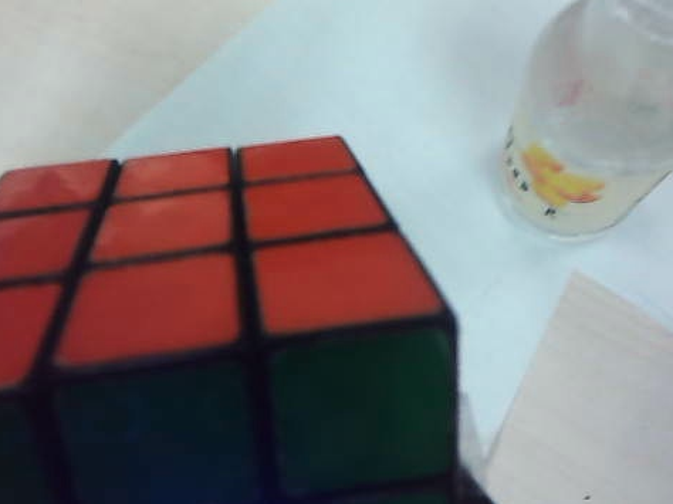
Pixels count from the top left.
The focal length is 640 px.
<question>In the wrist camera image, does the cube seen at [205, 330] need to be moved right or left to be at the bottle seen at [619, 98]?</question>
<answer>right</answer>
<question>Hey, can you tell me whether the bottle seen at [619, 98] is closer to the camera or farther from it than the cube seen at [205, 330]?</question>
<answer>farther</answer>
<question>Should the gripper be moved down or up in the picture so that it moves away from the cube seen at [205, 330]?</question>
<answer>down</answer>
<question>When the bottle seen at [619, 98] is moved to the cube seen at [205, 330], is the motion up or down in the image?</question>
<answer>down</answer>
